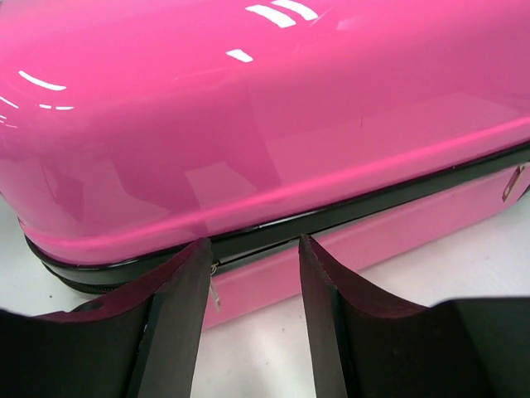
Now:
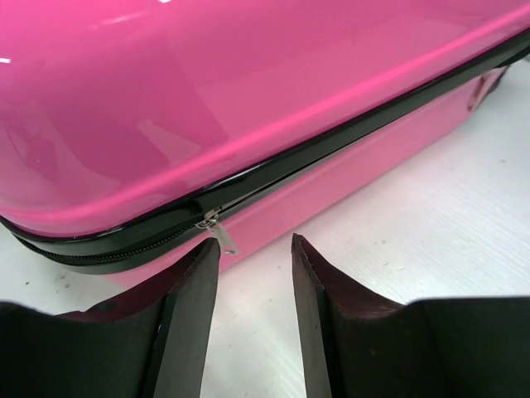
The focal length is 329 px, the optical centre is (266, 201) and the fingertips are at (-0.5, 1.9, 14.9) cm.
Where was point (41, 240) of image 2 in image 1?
[55, 263]
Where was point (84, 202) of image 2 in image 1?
[100, 234]
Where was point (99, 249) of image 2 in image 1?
[108, 280]
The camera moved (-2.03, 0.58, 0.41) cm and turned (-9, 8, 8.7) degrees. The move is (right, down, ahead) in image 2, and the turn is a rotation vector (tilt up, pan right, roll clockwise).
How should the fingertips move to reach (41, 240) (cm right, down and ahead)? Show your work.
Same point in image 1: (55, 263)
Lens distortion: small
Without the rotation = (55, 263) rotated by (9, -8, -8.7) degrees = (0, 251)
Shift in x = 0 - 41 = -41 px
Pixels from centre = 0 - 266 = -266 px
Depth = (focal length * move right - pixels from centre * move ahead) / shift = (329 * (-2.03) - (-266) * 0.41) / (-41) = (-667.87 - (-109.06)) / (-41) = -558.81 / (-41) = 13.6 cm
Right of the camera = (x - centre x) * depth / focal length = (41 - 266) * 13.6 / 329 = -9.3 cm
Down from the camera = (y - centre y) * depth / focal length = (240 - 201) * 13.6 / 329 = 1.6 cm
Offset = (right, down, depth) - fingertips = (-9.3, 1.6, 13.6) - (-0.5, 1.9, 14.9) = (-8.8, -0.3, -1.3) cm
Between the fingers? no
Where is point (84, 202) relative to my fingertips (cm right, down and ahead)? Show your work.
Same point in image 1: (100, 234)
Lens distortion: small
Without the rotation = (100, 234) rotated by (9, -8, -8.7) degrees = (43, 213)
Shift in x = 43 - 84 = -41 px
Pixels from centre = 43 - 266 = -223 px
Depth = (focal length * move right - pixels from centre * move ahead) / shift = (329 * (-2.03) - (-223) * 0.41) / (-41) = (-667.87 - (-91.43)) / (-41) = -576.44 / (-41) = 14.1 cm
Right of the camera = (x - centre x) * depth / focal length = (84 - 266) * 14.1 / 329 = -7.8 cm
Down from the camera = (y - centre y) * depth / focal length = (202 - 201) * 14.1 / 329 = 0.0 cm
Offset = (right, down, depth) - fingertips = (-7.8, 0.0, 14.1) - (-0.5, 1.9, 14.9) = (-7.3, -1.9, -0.8) cm
Between the fingers? no
